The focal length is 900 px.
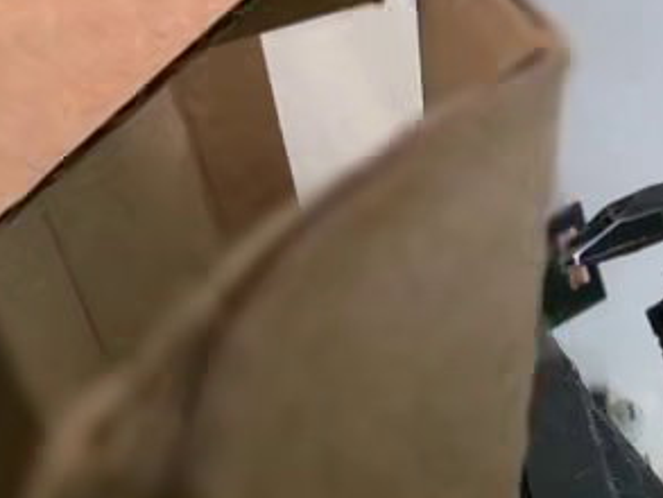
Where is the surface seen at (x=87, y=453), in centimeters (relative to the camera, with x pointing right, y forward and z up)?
(-1.4, 5.1, -1.2)

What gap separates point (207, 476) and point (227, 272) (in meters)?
0.012

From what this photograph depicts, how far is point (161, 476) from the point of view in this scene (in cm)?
5.0

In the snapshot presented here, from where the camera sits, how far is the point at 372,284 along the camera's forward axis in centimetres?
5.5

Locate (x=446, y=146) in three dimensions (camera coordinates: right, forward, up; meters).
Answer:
(0.008, 0.058, 0.007)

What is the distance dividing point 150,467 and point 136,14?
0.029m

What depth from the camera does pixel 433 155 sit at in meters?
0.058

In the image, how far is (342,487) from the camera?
0.175 feet

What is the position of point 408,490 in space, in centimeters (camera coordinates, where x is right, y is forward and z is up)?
(0.5, 5.5, -1.5)

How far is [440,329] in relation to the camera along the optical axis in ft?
0.185

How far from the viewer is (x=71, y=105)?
2.29 inches

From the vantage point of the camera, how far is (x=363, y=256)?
0.055 meters

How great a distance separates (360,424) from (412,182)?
0.015 meters

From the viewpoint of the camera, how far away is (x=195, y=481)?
51mm

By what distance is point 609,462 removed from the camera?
6.9 cm
